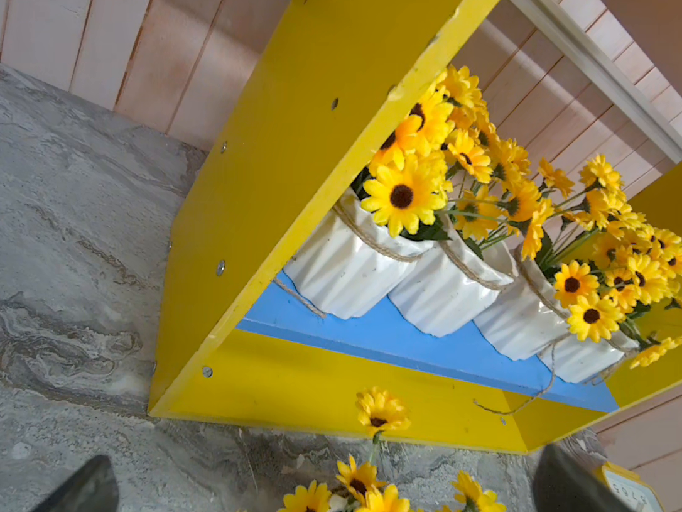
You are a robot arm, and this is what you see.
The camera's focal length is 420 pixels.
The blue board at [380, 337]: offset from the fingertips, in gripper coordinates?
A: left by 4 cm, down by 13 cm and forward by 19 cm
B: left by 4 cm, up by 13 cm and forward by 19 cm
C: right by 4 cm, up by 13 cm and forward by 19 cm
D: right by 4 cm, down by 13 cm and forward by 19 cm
D
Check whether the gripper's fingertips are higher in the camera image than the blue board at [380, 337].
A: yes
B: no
B
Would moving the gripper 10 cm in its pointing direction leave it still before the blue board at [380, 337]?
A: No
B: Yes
B
